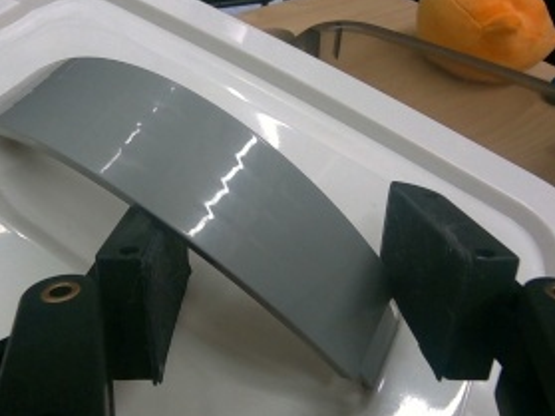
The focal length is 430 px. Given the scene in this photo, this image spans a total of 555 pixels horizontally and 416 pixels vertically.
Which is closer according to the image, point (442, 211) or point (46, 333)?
point (46, 333)

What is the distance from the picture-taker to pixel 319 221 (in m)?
0.096

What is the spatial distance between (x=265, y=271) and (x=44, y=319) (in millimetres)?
40

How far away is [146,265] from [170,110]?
3.7 centimetres

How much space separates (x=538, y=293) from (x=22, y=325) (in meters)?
0.079

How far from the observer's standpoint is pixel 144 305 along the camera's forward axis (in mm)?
72

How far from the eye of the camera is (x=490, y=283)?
78 mm

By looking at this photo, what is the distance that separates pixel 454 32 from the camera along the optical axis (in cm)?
46.2

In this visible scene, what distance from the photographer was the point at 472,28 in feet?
1.474

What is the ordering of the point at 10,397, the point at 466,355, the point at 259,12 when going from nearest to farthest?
the point at 10,397 < the point at 466,355 < the point at 259,12

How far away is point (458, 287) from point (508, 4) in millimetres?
463

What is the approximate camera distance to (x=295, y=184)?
0.314 feet

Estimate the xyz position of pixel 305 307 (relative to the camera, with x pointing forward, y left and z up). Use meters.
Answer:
(0.090, -0.006, -0.020)

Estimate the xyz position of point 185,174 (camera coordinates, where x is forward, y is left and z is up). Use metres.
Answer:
(0.086, 0.019, 0.007)

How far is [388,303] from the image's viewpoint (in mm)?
111

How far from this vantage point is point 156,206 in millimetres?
81

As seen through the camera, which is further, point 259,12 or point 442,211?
point 259,12

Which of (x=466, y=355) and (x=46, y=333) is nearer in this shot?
(x=46, y=333)

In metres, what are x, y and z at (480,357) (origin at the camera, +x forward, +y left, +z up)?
(0.083, -0.038, -0.028)

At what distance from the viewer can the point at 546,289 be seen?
0.074 metres

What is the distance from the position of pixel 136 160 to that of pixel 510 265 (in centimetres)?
7.1

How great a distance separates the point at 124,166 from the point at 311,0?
638mm

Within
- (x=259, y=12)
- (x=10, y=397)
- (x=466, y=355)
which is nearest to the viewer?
(x=10, y=397)
